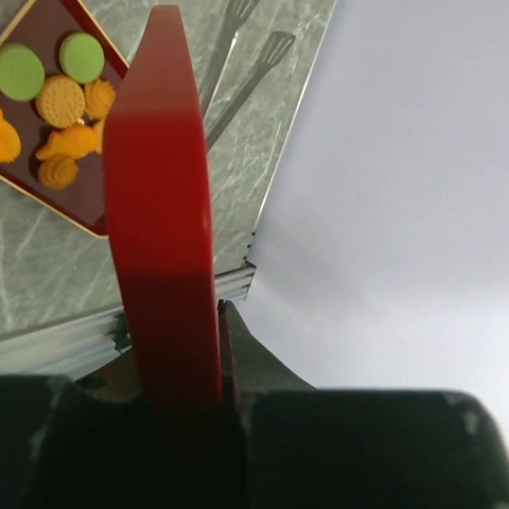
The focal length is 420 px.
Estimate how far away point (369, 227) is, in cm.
79.0
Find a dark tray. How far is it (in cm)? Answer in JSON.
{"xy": [49, 23], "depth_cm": 36.3}
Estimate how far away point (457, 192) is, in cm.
69.7
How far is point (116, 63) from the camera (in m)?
0.424
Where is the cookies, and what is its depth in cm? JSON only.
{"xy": [59, 101], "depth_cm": 39.2}
